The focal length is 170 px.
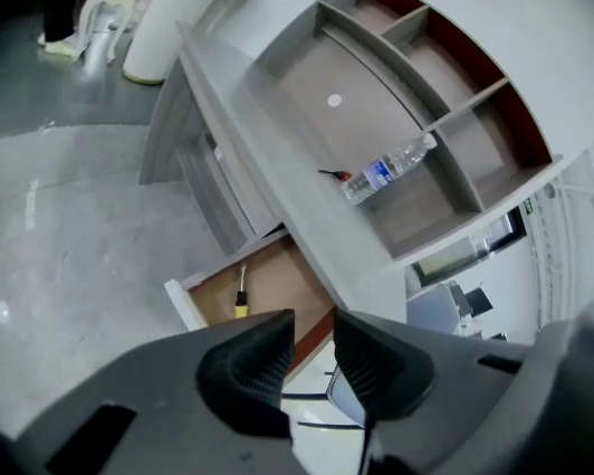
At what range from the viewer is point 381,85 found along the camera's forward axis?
0.372 meters

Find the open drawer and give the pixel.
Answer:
(185,301)

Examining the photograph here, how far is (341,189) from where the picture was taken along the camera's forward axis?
0.357 meters

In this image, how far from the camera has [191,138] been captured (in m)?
0.639

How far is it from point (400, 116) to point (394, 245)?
0.408 m

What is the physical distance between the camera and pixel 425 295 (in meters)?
0.514

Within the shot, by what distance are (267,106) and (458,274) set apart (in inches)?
138.01

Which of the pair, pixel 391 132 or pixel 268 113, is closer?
pixel 268 113

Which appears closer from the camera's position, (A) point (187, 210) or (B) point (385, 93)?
(B) point (385, 93)

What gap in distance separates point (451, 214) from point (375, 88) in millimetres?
460

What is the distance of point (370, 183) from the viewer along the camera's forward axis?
31.8 centimetres

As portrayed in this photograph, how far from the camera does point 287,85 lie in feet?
1.707

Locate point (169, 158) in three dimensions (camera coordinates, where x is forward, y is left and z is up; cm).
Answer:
(65.7, 61.5, 36.7)

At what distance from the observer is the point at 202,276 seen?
20.0 cm

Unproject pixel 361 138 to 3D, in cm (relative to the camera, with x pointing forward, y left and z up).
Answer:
(46.6, -20.2, 32.1)

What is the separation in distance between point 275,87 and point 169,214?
2.423 ft

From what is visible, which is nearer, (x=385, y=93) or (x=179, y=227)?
(x=385, y=93)

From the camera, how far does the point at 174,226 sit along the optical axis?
0.738 m

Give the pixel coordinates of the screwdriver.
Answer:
(241,294)
